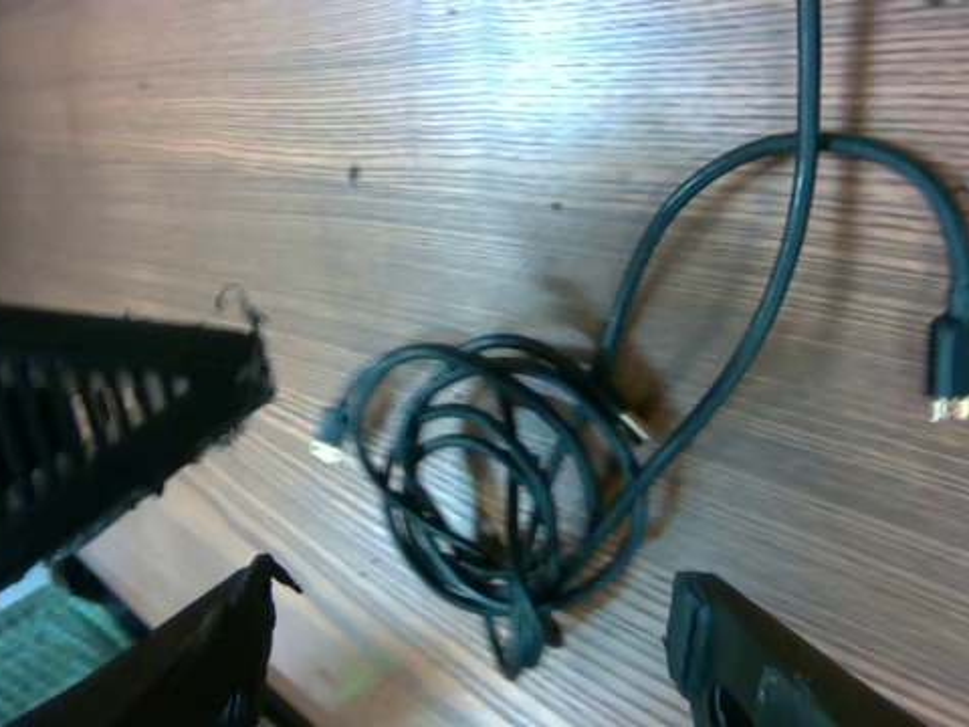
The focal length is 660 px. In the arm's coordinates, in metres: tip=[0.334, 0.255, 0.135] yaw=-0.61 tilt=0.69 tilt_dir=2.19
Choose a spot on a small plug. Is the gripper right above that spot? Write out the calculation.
Small plug: pixel (959, 364)
Where the gripper would land: (762, 397)
Gap right in the image: about 0.049 m
Gap up in the image: about 0.019 m
Image right, in the arm's axes = (cos(yaw), sin(yaw)) = (cos(-0.61), sin(-0.61)) = (0.820, -0.573)
Image up, in the arm's axes = (-sin(yaw), cos(yaw)) = (0.573, 0.820)
Move = gap right * image right + gap up * image up = 0.049 * (0.820, -0.573) + 0.019 * (0.573, 0.820) = (0.051, -0.012) m
Target = tip + move = (0.334, 0.255) + (0.051, -0.012) = (0.385, 0.243) m
Length of the move = sqrt(0.051^2 + (-0.012)^2) = 0.052 m
Lined up (within 0.02 m)? 0.052 >= 0.02, so no
